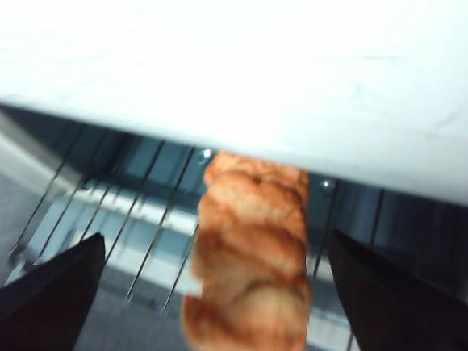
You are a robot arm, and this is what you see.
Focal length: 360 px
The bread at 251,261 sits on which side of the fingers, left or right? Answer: Right
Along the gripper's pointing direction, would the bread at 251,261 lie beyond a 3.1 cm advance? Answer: No
